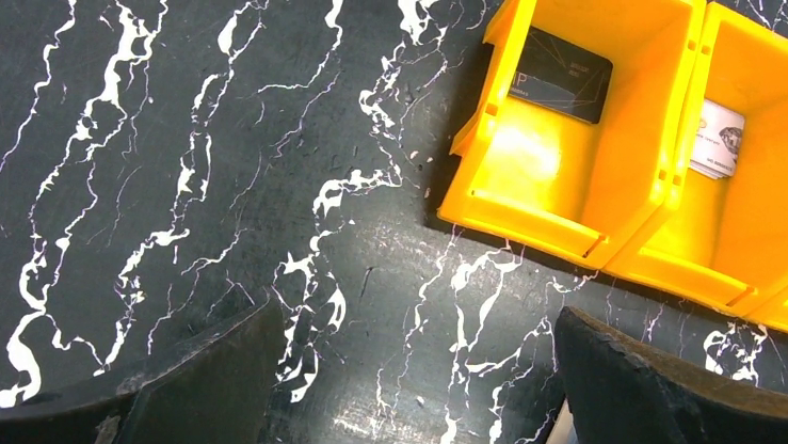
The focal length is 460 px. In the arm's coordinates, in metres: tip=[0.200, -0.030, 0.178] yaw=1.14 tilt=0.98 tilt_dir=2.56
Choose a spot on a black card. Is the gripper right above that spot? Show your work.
Black card: at (561, 79)
Going straight down, the gripper lands at: (366, 308)
Gap right in the picture: about 0.142 m
Gap up in the picture: about 0.170 m
Picture right, in the arm's axes = (cos(yaw), sin(yaw)) = (cos(1.14), sin(1.14)) = (0.418, 0.909)
Picture up, in the arm's axes = (-sin(yaw), cos(yaw)) = (-0.909, 0.418)
Move = gap right * picture right + gap up * picture up = 0.142 * (0.418, 0.909) + 0.170 * (-0.909, 0.418) = (-0.095, 0.200) m
Goal = tip + move = (0.200, -0.030) + (-0.095, 0.200) = (0.105, 0.170) m
Length of the move = sqrt((-0.095)^2 + 0.200^2) = 0.221 m
Lined up (within 0.02 m)? 0.221 >= 0.02, so no
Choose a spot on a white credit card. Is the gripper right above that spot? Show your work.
White credit card: at (718, 141)
Going straight down, the gripper lands at: (366, 308)
Gap right in the picture: about 0.281 m
Gap up in the picture: about 0.134 m
Picture right, in the arm's axes = (cos(yaw), sin(yaw)) = (cos(1.14), sin(1.14)) = (0.418, 0.909)
Picture up, in the arm's axes = (-sin(yaw), cos(yaw)) = (-0.909, 0.418)
Move = gap right * picture right + gap up * picture up = 0.281 * (0.418, 0.909) + 0.134 * (-0.909, 0.418) = (-0.004, 0.311) m
Goal = tip + move = (0.200, -0.030) + (-0.004, 0.311) = (0.196, 0.281) m
Length of the move = sqrt((-0.004)^2 + 0.311^2) = 0.311 m
Lined up (within 0.02 m)? 0.311 >= 0.02, so no
